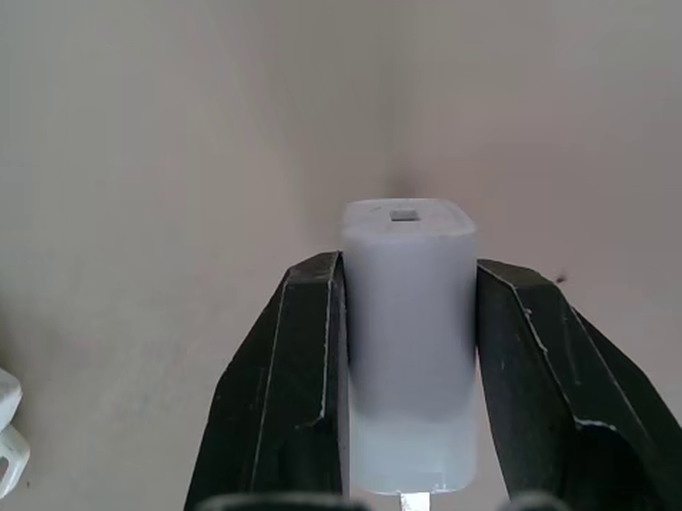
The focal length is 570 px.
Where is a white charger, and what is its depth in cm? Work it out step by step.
Position in the image: (408, 336)
Endpoints: (409, 199), (409, 493)
Span in pixels = 493 − 199 = 294 px
Actual span ≈ 5.1 cm
Depth = focal length × actual span / span in pixels = 570 × 5.1 / 294 = 9.9 cm
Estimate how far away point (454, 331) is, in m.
0.091
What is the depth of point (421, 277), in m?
0.089
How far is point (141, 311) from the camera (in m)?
0.161
